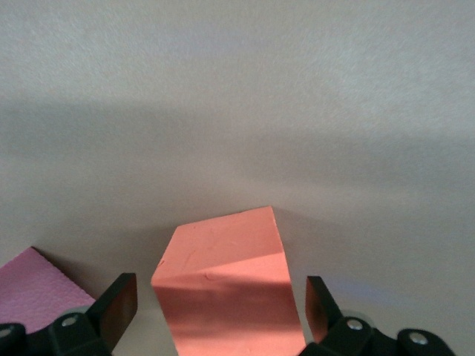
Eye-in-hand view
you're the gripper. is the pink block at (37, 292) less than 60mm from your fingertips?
No.
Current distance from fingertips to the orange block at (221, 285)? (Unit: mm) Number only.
40
